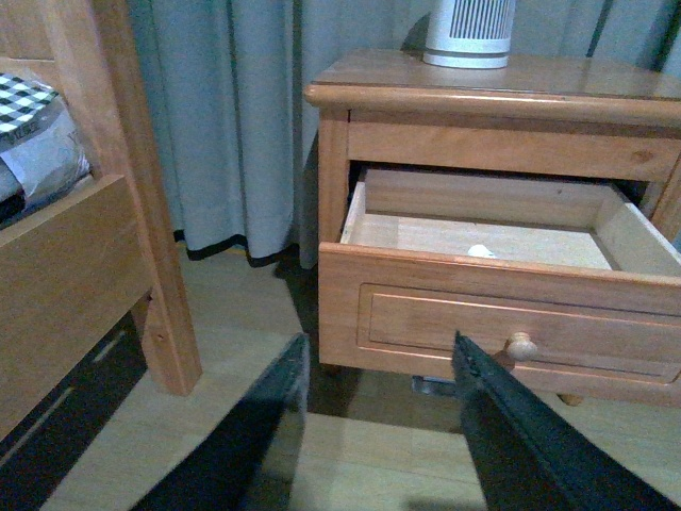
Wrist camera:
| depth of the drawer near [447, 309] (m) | 0.379 |
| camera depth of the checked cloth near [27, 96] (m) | 0.428 |
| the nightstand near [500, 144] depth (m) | 0.492 |
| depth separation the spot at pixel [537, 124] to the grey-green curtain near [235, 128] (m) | 0.439 |
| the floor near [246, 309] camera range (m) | 0.922 |
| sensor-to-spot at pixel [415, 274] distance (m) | 0.365 |
